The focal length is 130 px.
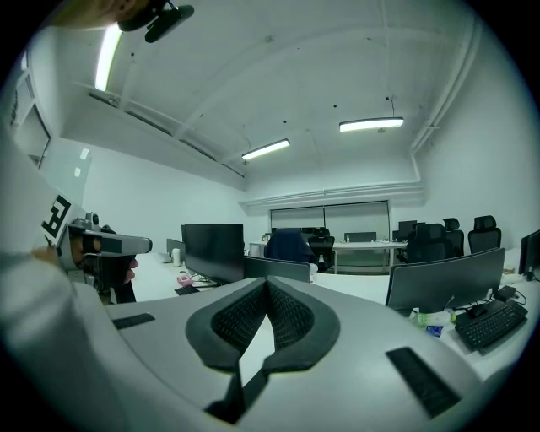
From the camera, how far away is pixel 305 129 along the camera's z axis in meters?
2.38

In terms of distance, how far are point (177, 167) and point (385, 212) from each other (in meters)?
5.27

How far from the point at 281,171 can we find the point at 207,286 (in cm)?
383.3

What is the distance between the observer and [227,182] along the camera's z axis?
3870 millimetres

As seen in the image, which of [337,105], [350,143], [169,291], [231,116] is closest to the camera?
[169,291]

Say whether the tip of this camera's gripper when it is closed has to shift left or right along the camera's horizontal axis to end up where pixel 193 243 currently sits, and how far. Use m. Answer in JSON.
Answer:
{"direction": "left", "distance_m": 0.539}

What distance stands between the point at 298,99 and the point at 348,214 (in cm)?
302.8

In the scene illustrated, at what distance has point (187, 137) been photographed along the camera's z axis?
8.776 feet

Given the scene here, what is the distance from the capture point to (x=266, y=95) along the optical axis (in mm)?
1792

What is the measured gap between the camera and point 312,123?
2283mm

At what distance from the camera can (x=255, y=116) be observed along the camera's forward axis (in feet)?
7.47

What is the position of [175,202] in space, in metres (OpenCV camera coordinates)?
(-1.990, -0.209, 2.334)

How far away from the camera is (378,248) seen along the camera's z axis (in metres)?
2.05

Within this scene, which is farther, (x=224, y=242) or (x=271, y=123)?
(x=271, y=123)

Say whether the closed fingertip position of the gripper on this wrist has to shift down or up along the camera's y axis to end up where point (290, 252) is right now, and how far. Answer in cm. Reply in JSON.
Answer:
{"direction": "down", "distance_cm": 36.8}

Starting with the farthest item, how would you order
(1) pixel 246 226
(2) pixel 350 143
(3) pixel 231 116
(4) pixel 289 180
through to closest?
(1) pixel 246 226
(4) pixel 289 180
(2) pixel 350 143
(3) pixel 231 116

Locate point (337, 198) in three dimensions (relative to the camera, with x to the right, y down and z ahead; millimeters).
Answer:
(1839, -376, 3132)

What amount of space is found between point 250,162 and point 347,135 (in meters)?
2.97

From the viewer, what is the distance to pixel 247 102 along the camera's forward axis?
1.94m

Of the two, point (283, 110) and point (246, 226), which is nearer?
point (283, 110)

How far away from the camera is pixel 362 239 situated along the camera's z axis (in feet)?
8.80

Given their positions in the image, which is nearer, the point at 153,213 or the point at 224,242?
the point at 224,242

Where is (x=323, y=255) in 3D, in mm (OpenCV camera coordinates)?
(1108, 862, 2388)

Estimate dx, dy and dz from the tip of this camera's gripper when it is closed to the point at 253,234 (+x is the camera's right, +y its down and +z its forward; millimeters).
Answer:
(-533, 726, 4278)

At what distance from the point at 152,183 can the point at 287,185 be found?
3.47 meters

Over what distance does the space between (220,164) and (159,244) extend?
109.41 inches

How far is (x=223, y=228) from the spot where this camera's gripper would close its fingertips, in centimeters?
63.3
